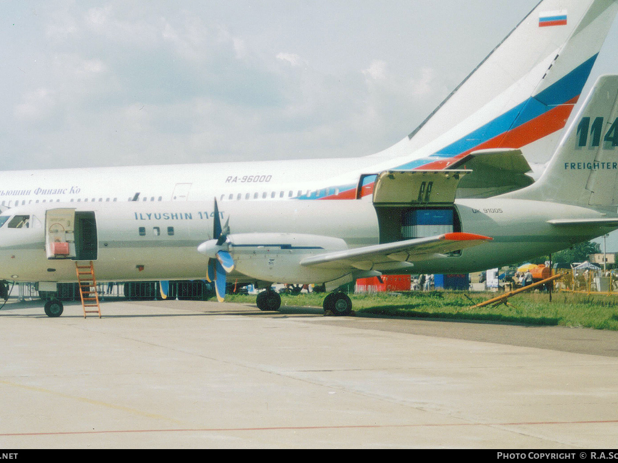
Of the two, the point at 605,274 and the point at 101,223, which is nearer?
the point at 101,223

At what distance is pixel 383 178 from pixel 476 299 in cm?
1043

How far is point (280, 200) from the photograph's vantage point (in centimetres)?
2581

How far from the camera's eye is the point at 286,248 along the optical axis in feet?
69.5

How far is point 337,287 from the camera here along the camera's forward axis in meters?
22.2

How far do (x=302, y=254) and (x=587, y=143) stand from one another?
11.0 metres

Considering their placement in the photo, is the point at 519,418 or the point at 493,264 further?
the point at 493,264

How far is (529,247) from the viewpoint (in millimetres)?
22929

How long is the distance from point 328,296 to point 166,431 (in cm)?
1614

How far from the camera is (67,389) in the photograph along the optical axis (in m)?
8.19

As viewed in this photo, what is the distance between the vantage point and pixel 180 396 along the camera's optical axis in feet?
25.6

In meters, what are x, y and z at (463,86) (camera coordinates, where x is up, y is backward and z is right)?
(5.83, -26.72, 6.17)

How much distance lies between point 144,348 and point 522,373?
6962 millimetres

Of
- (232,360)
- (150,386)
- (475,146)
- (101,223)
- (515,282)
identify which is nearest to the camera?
(150,386)

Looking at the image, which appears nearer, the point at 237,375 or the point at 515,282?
the point at 237,375

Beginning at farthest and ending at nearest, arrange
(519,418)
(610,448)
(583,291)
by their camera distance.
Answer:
1. (583,291)
2. (519,418)
3. (610,448)

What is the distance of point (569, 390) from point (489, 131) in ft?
60.9

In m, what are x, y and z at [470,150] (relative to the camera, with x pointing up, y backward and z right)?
(3.11, -25.66, 6.21)

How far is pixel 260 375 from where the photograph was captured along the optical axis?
945cm

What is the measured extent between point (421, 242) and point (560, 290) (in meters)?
19.8

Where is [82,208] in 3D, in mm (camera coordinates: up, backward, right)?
(760, -22025, -7506)

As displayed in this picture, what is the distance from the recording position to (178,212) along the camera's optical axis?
21.9 metres

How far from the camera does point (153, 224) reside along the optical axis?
21.7 meters
